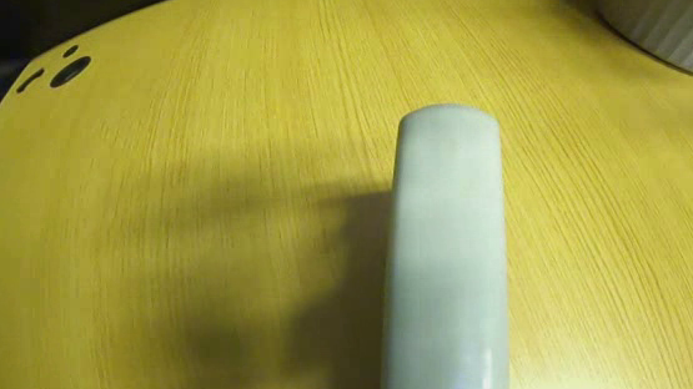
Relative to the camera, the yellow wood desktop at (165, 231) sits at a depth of 21.0 cm.
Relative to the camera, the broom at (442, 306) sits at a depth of 9.3 cm.
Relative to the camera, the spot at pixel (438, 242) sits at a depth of 10.2 cm.
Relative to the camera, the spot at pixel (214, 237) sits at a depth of 20.4 cm.
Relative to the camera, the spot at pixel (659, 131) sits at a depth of 23.1 cm.
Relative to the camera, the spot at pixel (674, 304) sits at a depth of 16.2 cm.
